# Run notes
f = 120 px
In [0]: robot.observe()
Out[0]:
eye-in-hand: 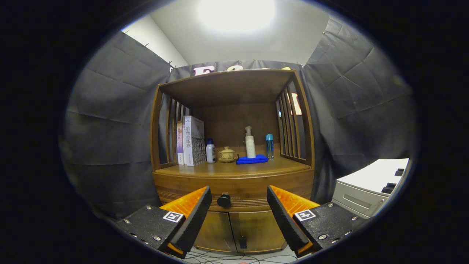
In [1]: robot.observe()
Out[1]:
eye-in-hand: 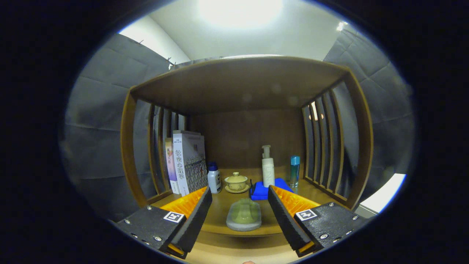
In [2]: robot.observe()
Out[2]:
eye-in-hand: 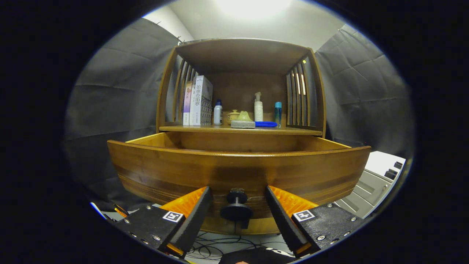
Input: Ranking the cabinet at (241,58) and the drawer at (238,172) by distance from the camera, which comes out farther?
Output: the cabinet
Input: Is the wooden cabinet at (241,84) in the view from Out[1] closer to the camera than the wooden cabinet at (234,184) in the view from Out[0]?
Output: yes
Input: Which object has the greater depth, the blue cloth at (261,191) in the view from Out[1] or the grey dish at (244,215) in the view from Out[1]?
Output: the blue cloth
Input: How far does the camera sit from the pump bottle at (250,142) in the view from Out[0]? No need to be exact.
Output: approx. 70 cm
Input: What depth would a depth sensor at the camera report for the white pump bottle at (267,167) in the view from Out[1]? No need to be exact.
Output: approx. 41 cm
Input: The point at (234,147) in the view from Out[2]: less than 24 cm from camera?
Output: no
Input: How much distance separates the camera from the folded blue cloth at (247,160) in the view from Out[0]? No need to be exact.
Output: approx. 55 cm
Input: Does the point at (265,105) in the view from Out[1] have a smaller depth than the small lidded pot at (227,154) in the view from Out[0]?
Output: yes
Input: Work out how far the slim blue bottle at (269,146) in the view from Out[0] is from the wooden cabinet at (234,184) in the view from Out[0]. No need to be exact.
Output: approx. 43 cm
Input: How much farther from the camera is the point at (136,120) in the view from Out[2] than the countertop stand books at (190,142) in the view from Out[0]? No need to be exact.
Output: 14 cm
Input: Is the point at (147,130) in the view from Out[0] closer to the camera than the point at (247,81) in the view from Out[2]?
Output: no
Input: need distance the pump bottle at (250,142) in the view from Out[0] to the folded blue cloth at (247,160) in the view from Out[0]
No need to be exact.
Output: approx. 18 cm
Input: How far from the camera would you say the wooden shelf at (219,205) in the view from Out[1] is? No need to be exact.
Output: approx. 30 cm
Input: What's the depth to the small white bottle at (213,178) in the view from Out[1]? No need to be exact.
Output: approx. 38 cm
